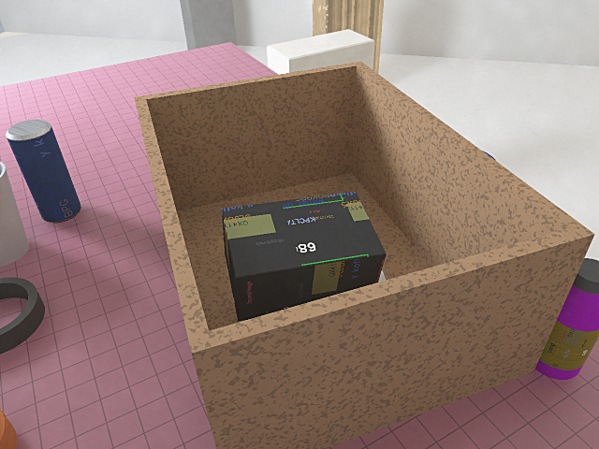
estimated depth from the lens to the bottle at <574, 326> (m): 0.416
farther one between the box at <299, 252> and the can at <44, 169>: can
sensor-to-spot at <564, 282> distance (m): 0.386
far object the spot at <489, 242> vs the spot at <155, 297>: spot at <155, 297>
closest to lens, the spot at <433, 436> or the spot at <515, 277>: spot at <515, 277>
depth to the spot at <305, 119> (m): 0.667
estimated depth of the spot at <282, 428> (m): 0.368
